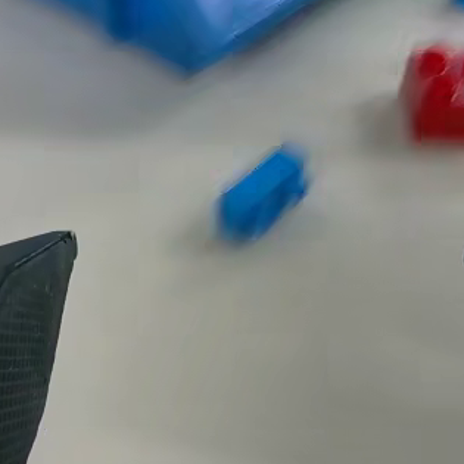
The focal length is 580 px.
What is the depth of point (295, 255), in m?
0.175
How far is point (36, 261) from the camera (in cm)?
8.2
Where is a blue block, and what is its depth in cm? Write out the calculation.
Pixel: (273, 187)
Opposite edges: (221, 231), (304, 163)
Apparent size = √((304 - 221)² + (231 - 163)²) = 107 px
True size ≈ 3.4 cm
Distance from the camera = focal length × true size / apparent size = 580 × 3.4 / 107 = 18.4 cm
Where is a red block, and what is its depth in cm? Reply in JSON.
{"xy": [457, 95], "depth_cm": 20.2}
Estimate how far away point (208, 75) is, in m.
0.240
